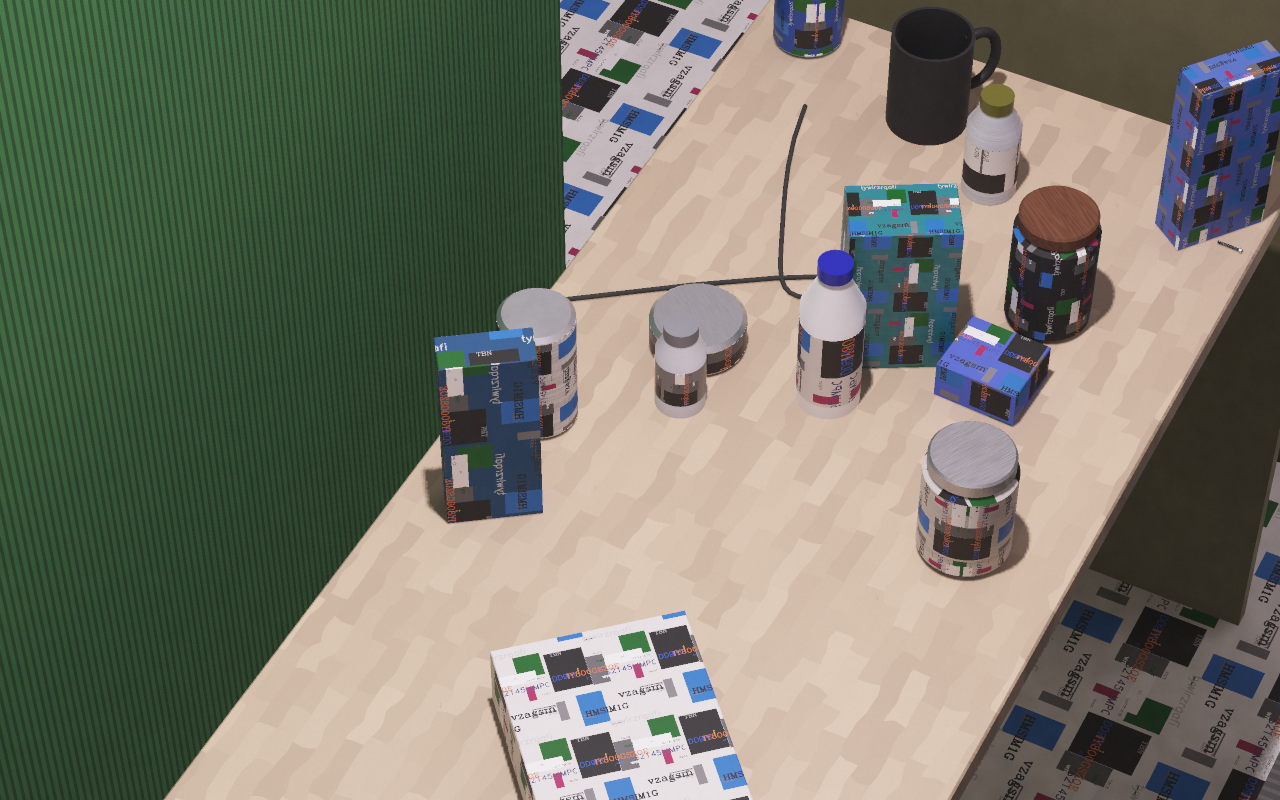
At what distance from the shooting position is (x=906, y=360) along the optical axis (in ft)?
9.394

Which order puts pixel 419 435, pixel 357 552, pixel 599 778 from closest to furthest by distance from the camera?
pixel 599 778, pixel 357 552, pixel 419 435

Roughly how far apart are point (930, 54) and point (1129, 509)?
72.8 centimetres

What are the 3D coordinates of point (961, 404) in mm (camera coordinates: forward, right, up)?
(2839, 274, -4)

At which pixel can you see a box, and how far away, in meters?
(992, 370), 2.816 meters

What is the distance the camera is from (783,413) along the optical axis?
9.299 feet

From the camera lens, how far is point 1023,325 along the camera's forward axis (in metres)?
2.883

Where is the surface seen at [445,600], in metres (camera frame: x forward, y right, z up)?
(2.695, -0.158, -0.162)

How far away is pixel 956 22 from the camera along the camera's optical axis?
9.964 ft

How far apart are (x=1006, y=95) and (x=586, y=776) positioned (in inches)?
31.32

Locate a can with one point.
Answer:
(712, 318)

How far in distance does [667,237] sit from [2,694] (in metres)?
0.709

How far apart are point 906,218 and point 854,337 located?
0.108m

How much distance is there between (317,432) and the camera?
3.201 m

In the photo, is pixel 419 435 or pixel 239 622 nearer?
pixel 239 622

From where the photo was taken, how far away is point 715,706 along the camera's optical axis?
2.546 m

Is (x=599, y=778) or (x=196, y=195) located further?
(x=196, y=195)

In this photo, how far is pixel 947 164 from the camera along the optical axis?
3.045 m

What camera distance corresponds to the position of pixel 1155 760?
3.516 m
